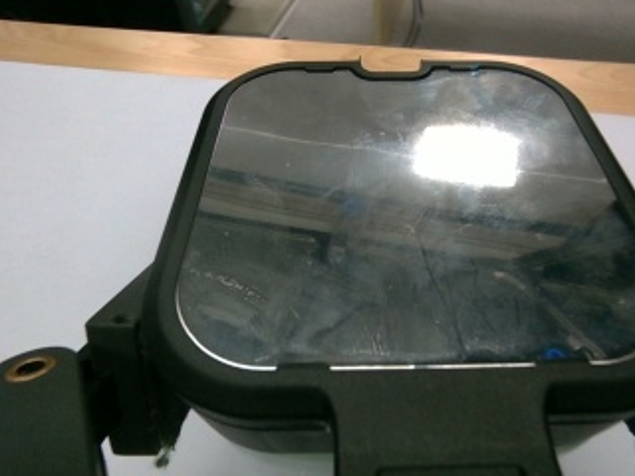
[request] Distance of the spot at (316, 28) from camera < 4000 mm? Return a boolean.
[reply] true
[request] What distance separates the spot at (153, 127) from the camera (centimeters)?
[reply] 25.6
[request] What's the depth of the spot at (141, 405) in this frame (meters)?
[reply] 0.078
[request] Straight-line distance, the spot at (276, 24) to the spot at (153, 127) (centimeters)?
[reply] 159.1
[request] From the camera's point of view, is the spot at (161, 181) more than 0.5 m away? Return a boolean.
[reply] false
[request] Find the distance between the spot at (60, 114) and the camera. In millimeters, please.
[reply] 274
